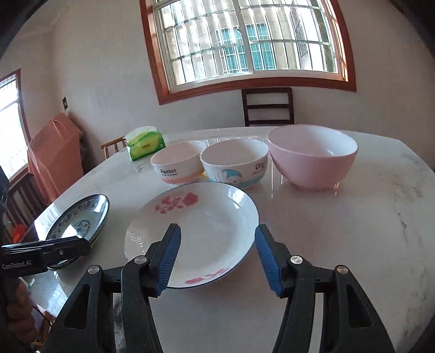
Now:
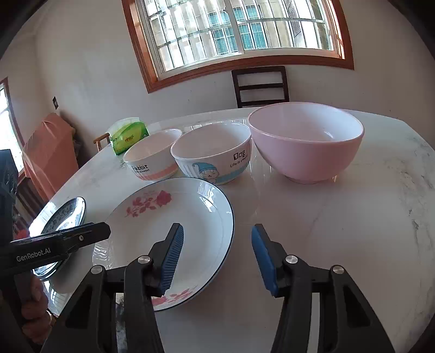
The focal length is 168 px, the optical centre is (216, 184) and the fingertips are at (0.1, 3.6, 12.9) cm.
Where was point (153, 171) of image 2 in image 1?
[179, 176]
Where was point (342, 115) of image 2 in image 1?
[342, 136]
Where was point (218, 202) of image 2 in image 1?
[244, 203]
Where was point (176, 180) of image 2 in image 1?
[203, 183]
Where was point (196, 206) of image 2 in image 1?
[222, 207]
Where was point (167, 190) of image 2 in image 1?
[195, 192]
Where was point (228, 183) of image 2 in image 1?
[249, 188]
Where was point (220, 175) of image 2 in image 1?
[242, 181]
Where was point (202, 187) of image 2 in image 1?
[230, 190]
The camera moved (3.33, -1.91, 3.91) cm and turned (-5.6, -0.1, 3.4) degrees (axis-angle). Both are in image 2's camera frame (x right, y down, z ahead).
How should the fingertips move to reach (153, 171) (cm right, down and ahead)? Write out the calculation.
In image 1: (179, 176)
Lens distortion: too large to triangulate
Estimated depth ≈ 24.2 cm
Right of the camera ≈ -9.5 cm
Down from the camera ≈ -2.0 cm
From the fingertips = (right, down, depth) - fingertips = (-9.5, -2.0, 24.2) - (0.1, 3.6, 12.9) = (-9.6, -5.6, 11.3) cm
If I closed now, would that point be between the fingertips? no
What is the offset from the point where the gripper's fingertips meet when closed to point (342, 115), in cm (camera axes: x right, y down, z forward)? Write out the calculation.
In image 1: (342, 136)
Lens distortion: too large to triangulate
Estimated depth ≈ 16.5 cm
Right of the camera ≈ 17.1 cm
Down from the camera ≈ -9.4 cm
From the fingertips = (right, down, depth) - fingertips = (17.1, -9.4, 16.5) - (0.1, 3.6, 12.9) = (17.0, -13.0, 3.6) cm
If I closed now, would that point be between the fingertips? no
